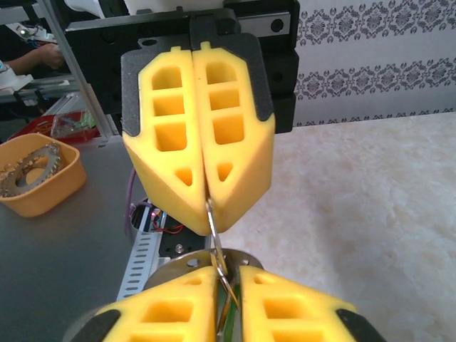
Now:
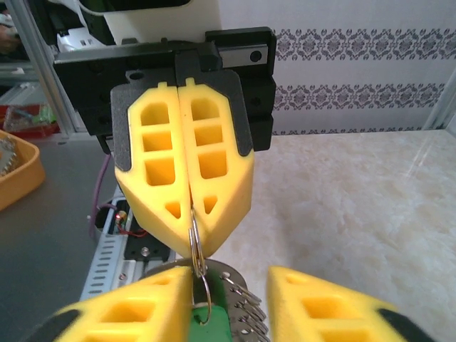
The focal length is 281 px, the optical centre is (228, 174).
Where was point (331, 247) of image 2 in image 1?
[381, 242]
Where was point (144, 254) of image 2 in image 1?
[179, 251]
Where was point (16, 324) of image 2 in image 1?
[61, 318]
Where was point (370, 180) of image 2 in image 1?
[424, 167]
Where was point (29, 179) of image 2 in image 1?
[71, 180]
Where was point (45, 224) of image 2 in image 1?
[86, 222]
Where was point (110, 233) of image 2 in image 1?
[145, 230]
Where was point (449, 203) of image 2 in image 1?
out of view
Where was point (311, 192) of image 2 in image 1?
[354, 183]
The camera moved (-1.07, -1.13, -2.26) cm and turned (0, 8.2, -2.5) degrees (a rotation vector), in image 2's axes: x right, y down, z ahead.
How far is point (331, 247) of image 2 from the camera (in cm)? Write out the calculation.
Same point in image 1: (381, 242)
Lens distortion: small
Corrected for the turn = (381, 242) rotated by (0, -8.2, 2.5) degrees = (330, 243)
Parallax in y = 243 - 247 = -4 px, too small to triangulate
Depth ≈ 46.3 cm
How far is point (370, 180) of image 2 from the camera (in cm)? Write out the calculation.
Same point in image 1: (424, 167)
Lens distortion: small
Corrected for the turn = (424, 167) rotated by (0, -8.2, 2.5) degrees = (369, 175)
Parallax in y = 175 - 180 = -5 px, too small to triangulate
Depth ≈ 59.1 cm
